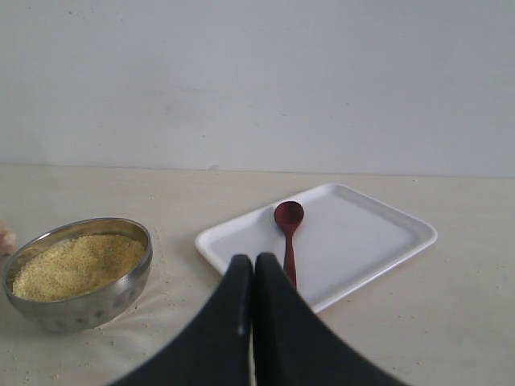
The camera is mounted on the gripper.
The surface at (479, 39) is 214 millimetres above the work surface.
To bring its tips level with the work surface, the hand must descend 217 millimetres.
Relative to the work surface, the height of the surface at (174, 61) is 196 millimetres.
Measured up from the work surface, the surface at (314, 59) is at 193 millimetres.
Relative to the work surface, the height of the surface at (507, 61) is 183 millimetres.
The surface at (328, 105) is 121 millimetres above the work surface.
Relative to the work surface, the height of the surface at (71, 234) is 57 millimetres.
